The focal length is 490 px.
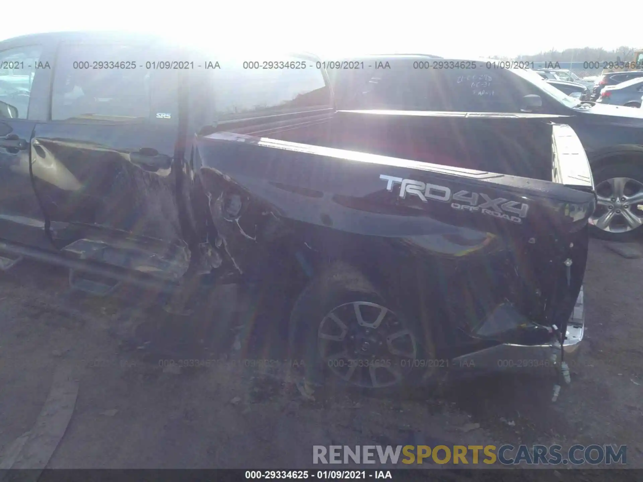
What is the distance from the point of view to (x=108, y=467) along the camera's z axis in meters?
2.34

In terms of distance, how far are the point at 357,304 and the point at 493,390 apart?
101 centimetres

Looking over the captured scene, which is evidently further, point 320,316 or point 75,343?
point 75,343

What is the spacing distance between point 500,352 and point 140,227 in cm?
222

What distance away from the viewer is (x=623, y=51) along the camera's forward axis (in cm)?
3681

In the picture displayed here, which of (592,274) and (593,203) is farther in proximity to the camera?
(592,274)

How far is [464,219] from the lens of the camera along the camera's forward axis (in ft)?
7.04

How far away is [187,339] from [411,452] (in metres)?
1.68

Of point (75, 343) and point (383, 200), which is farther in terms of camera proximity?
point (75, 343)

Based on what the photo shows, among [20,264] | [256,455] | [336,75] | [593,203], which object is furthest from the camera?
[336,75]

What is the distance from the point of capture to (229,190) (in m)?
2.63

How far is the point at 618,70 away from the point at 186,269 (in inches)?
1087

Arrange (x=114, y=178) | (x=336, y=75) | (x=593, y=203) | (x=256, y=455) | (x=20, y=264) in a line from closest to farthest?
(x=593, y=203) < (x=256, y=455) < (x=114, y=178) < (x=20, y=264) < (x=336, y=75)

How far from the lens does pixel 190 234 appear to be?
113 inches

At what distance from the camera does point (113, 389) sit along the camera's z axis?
2883mm

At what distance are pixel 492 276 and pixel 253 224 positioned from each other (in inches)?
48.5

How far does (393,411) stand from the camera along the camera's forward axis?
2.71 m

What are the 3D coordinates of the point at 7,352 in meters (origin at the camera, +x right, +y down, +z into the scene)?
(-2.06, 0.73, 3.21)

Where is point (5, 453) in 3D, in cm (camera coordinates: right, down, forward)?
(-154, 104, 239)

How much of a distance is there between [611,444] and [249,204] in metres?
2.21

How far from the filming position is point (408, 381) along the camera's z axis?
262cm

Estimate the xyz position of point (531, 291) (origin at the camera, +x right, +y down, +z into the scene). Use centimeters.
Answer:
(93, 22, 216)

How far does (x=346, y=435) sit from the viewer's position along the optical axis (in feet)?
8.33
